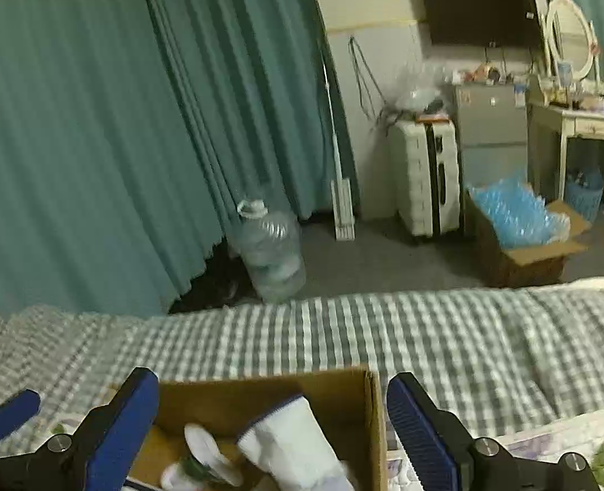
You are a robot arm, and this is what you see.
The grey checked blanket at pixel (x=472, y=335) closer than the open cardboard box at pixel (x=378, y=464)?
No

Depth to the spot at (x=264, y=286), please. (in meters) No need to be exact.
From the lens, the spot at (x=264, y=286) is about 1.61 meters away.

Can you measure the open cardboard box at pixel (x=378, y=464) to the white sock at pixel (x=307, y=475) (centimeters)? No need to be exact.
Measured in 3D, the distance from the open cardboard box at pixel (x=378, y=464) to the white sock at pixel (x=307, y=475) is 5 centimeters.

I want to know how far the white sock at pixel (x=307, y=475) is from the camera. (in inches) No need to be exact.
The white sock at pixel (x=307, y=475) lies at roughly 7 inches from the camera.

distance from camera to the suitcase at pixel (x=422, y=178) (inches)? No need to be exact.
The range from the camera to the suitcase at pixel (x=422, y=178) is 62 inches.

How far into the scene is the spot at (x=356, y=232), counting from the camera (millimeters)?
The camera is separated from the spot at (x=356, y=232) by 2056 millimeters.

